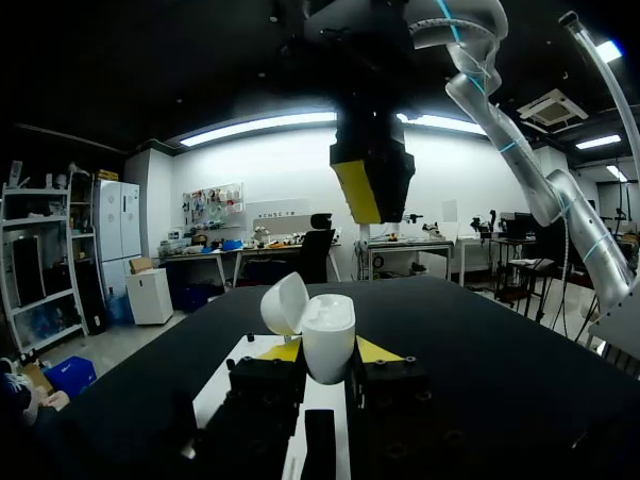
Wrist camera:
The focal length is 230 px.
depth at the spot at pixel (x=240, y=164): 3.158 m
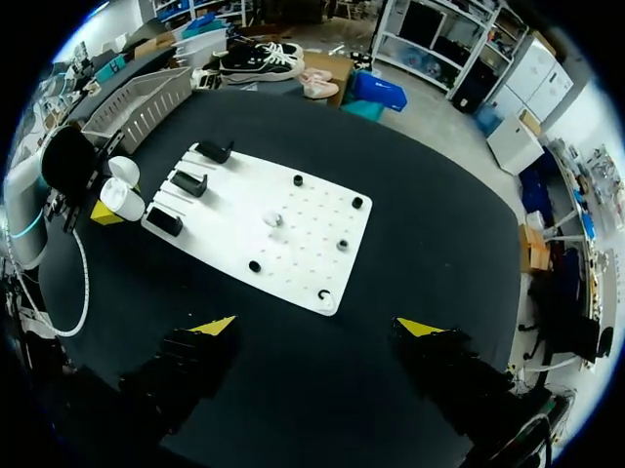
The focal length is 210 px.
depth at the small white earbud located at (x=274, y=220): 0.216 m
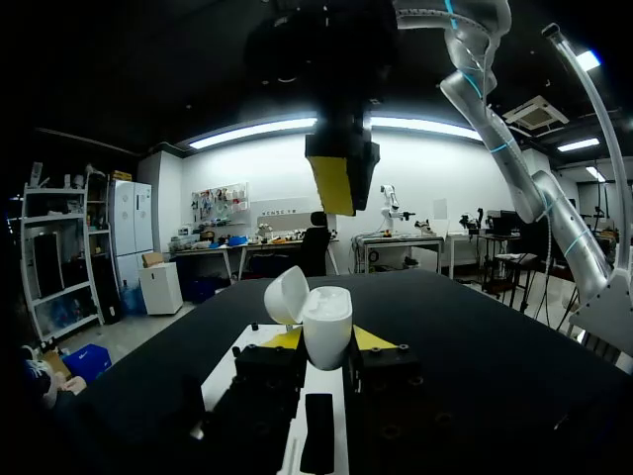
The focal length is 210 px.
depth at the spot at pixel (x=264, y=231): 3.011 m
